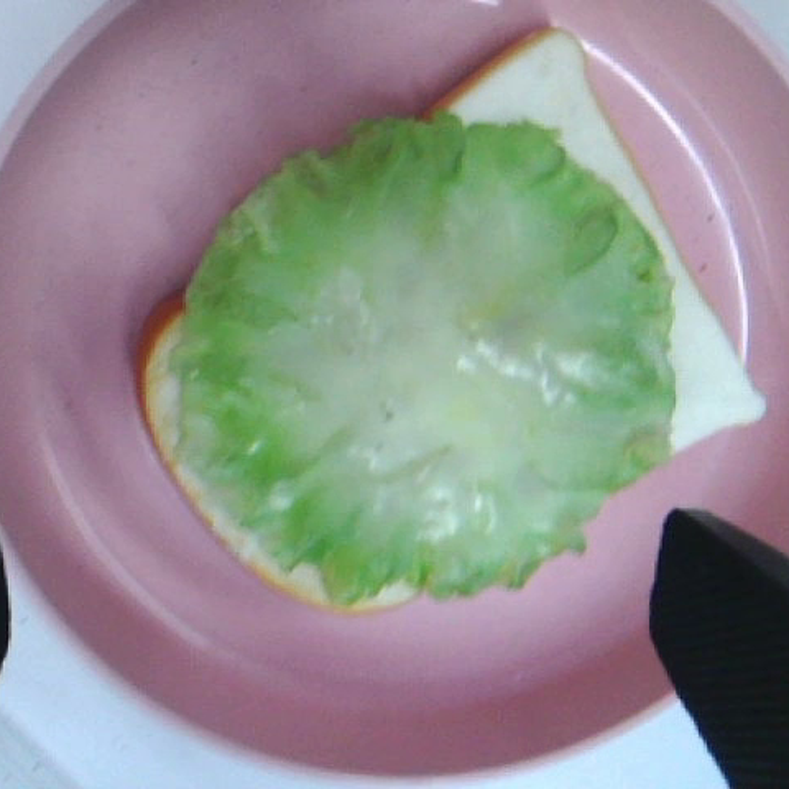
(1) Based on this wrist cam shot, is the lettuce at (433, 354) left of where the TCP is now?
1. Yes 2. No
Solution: 2. No
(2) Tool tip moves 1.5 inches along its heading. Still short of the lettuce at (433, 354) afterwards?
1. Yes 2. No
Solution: 1. Yes
